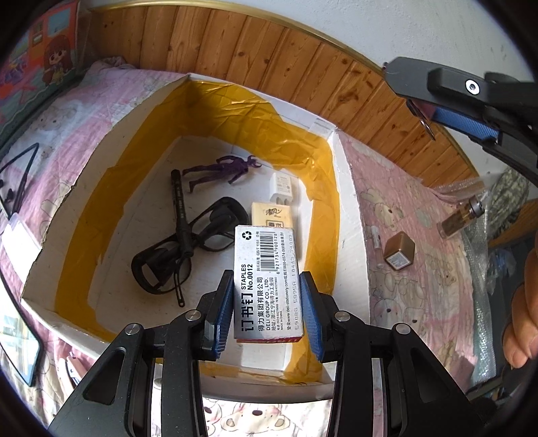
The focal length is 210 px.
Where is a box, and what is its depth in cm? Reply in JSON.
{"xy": [268, 314], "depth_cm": 10.1}
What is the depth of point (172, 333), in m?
0.065
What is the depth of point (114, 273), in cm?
17.6
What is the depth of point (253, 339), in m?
0.095
